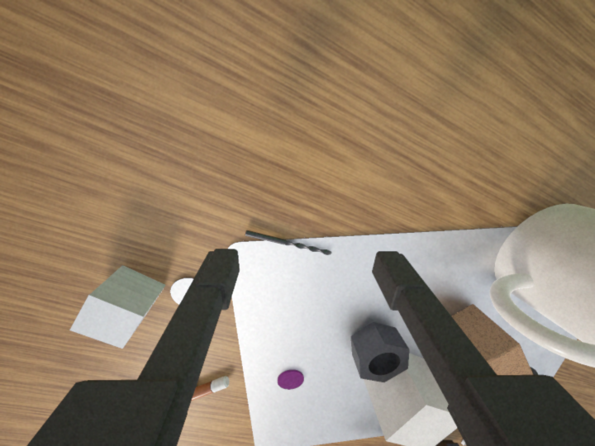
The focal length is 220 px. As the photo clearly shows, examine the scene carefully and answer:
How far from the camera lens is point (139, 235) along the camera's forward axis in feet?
0.447

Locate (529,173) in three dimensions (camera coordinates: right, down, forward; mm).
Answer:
(152, -33, 147)

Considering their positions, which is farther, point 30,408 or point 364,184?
point 30,408

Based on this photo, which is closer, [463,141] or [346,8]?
[346,8]

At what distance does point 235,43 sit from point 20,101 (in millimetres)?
106

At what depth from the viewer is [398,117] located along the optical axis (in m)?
0.126

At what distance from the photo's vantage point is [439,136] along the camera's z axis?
132mm

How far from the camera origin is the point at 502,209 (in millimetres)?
155

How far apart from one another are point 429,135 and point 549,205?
0.111 m

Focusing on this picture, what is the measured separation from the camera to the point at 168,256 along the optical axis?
0.143 m

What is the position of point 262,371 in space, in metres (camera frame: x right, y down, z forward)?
(-0.030, 0.126, 0.190)

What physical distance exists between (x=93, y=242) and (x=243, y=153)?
0.106 meters

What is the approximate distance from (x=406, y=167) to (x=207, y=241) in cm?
13.3

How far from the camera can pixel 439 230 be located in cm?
15.6

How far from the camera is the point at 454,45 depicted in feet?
0.378

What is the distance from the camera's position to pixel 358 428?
0.778 ft

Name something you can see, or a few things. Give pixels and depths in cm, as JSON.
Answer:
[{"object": "box", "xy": [492, 342], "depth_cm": 15.8}, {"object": "cube", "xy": [117, 306], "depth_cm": 12.1}, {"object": "coin", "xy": [290, 379], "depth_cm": 19.4}, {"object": "block", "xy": [411, 406], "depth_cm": 16.1}, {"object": "nut", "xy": [376, 344], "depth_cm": 16.5}]

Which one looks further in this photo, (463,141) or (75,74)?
(463,141)
